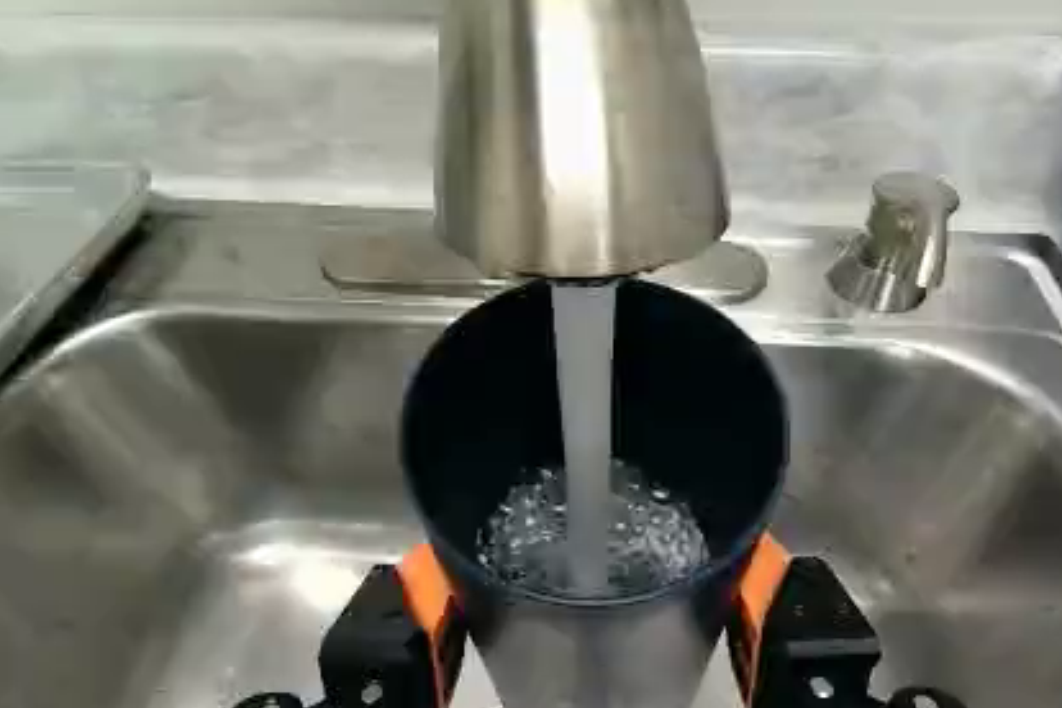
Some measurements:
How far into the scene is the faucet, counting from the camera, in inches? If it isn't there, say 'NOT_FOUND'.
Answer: Approximately 3.8 inches.
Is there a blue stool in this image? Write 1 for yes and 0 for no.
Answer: 0
